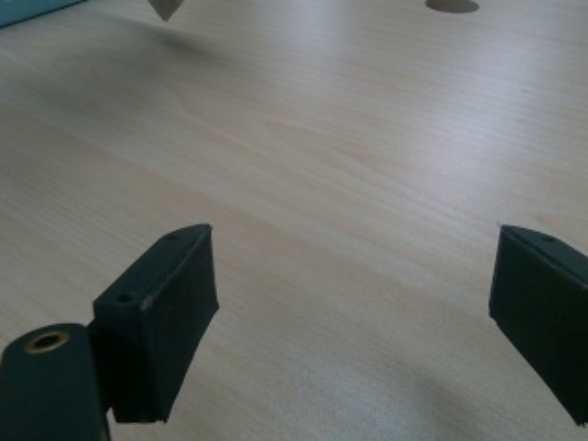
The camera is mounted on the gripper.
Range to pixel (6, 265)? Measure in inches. 6.3 in.
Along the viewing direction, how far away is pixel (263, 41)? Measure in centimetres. 31.3 cm.
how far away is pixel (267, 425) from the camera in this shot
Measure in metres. 0.114 m.
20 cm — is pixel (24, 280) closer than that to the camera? Yes.
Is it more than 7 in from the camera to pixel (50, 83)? Yes.
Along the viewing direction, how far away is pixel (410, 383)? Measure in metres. 0.120 m.
